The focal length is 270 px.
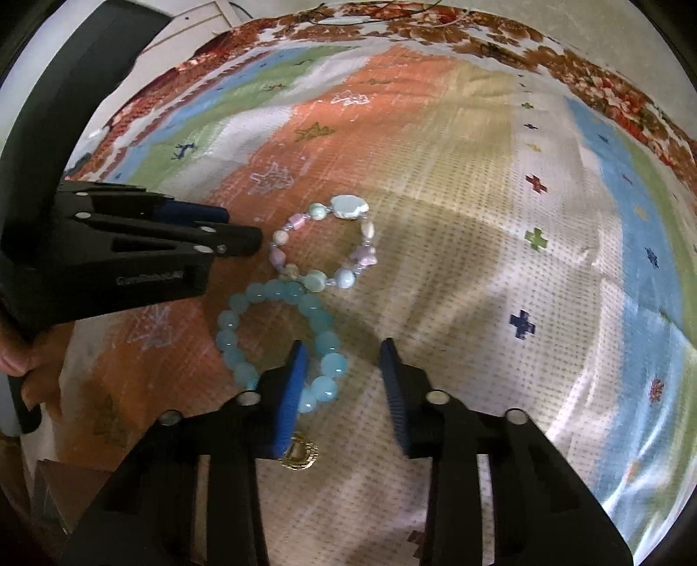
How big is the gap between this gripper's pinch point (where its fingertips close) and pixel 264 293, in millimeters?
57

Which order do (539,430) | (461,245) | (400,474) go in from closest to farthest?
(539,430) → (400,474) → (461,245)

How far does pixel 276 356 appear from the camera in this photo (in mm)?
124

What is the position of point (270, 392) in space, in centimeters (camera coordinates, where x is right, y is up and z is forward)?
(-2.5, -3.4, 8.0)

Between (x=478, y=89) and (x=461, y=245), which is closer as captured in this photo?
(x=461, y=245)

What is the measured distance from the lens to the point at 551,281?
120 millimetres

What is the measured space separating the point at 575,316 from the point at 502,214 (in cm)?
7.7

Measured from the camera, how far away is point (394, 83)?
0.250 metres

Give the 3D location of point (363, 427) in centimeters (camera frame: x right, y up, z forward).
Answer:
(0.7, -6.2, 10.5)

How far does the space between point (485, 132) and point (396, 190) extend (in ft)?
0.412

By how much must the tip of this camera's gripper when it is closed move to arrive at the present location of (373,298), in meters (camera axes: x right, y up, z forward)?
(0.012, 0.030, 0.003)

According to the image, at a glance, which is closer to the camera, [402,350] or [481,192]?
[402,350]

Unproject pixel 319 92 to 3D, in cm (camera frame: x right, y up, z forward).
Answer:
(-3.2, 22.7, 25.4)

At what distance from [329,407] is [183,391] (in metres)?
0.080

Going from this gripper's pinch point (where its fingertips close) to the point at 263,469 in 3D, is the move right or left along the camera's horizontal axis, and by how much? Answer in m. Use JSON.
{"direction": "left", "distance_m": 0.039}

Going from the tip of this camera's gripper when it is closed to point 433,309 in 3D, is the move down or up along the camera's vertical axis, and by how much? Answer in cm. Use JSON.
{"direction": "up", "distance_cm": 2.5}

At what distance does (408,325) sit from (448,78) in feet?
1.107

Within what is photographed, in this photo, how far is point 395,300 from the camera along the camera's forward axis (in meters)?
0.130

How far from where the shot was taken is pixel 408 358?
0.116 m

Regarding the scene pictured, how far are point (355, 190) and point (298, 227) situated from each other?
45mm

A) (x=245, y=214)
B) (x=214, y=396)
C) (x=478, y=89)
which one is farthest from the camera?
(x=478, y=89)

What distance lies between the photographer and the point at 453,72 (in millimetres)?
265

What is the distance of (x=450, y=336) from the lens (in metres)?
0.118

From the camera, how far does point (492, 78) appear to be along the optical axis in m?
0.258

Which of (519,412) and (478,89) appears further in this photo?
(478,89)

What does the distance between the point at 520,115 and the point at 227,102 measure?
0.373m

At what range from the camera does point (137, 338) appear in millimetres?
129
